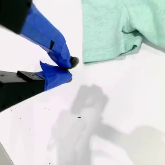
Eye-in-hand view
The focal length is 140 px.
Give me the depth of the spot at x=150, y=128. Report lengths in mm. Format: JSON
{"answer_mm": 132}
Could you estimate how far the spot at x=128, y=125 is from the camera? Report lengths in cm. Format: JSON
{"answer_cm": 14.2}
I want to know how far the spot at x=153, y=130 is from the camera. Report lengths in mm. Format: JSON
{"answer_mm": 131}
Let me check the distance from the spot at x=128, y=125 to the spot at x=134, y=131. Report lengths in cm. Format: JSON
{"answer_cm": 0.8}
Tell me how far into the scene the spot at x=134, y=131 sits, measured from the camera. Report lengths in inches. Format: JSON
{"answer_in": 5.5}
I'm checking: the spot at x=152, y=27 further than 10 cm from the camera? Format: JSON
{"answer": true}
